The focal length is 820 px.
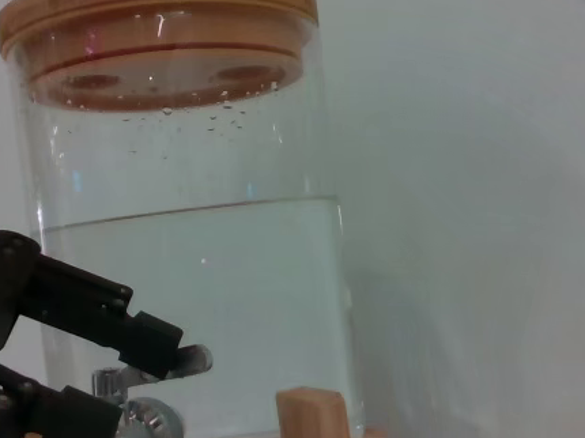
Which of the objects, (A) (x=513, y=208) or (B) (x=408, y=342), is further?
(B) (x=408, y=342)

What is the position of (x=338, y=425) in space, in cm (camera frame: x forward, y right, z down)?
(32.2, 1.8, 8.1)

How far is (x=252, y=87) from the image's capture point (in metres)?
0.371

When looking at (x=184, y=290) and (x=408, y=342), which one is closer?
(x=184, y=290)

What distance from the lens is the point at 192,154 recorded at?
0.358 m

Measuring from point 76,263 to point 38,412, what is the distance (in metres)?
0.129

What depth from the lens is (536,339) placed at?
1.454 ft

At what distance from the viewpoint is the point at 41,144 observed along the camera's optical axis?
37.8cm

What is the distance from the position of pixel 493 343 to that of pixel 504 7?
7.22 inches

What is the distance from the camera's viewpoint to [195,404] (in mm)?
350

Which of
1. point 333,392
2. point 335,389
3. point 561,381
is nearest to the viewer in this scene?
point 333,392

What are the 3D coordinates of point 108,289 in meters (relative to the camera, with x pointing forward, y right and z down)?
(0.310, -0.069, 0.026)

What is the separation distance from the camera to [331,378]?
366 millimetres

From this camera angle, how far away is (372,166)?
1.639ft

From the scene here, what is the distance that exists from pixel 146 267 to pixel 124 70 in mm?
85

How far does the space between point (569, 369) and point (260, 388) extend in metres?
0.179

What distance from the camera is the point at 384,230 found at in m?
0.498

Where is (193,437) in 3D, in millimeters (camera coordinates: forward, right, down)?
(351, -42, 93)

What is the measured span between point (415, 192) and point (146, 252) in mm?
190

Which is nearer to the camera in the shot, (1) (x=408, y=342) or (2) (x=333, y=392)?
(2) (x=333, y=392)

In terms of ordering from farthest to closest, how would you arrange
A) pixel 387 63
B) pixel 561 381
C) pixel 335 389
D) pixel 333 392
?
pixel 387 63 → pixel 561 381 → pixel 335 389 → pixel 333 392

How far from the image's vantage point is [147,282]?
0.350 metres

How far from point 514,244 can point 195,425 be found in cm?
20.2
